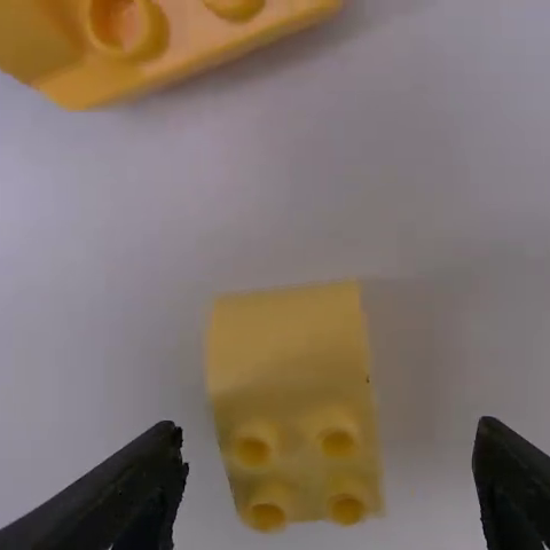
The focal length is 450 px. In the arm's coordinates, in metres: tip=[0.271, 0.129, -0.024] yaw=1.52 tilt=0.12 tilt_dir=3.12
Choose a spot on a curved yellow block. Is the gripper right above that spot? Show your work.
Curved yellow block: pixel (291, 356)
Spot straight below the gripper: (328, 445)
Offset right in the picture ~ -0.006 m
Offset up in the picture ~ 0.025 m
Picture right, in the arm's axes = (cos(yaw), sin(yaw)) = (cos(1.52), sin(1.52)) = (0.051, 0.999)
Picture up, in the arm's axes = (-sin(yaw), cos(yaw)) = (-0.999, 0.051)
Move = offset right * picture right + offset up * picture up = -0.006 * (0.051, 0.999) + 0.025 * (-0.999, 0.051) = (-0.025, -0.005) m
Target = tip + move = (0.271, 0.129) + (-0.025, -0.005) = (0.246, 0.124) m
Length of the move = sqrt((-0.025)**2 + (-0.005)**2) = 0.025 m
Lined up (within 0.02 m)? 0.025 >= 0.02, so no
